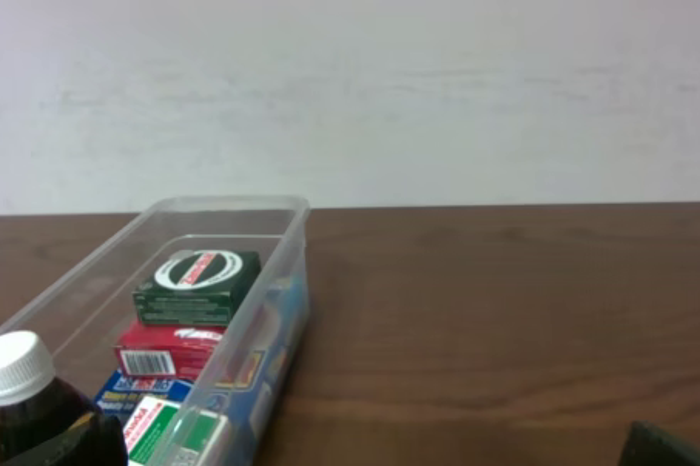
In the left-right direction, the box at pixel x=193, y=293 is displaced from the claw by 4.2 inches to the left.
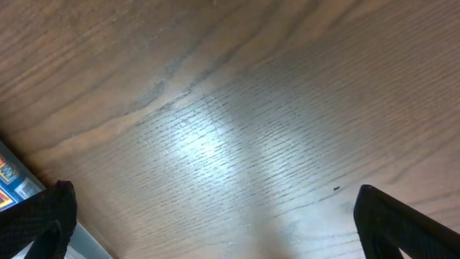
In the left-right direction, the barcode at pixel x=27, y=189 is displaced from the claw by 6.9 inches to the left.
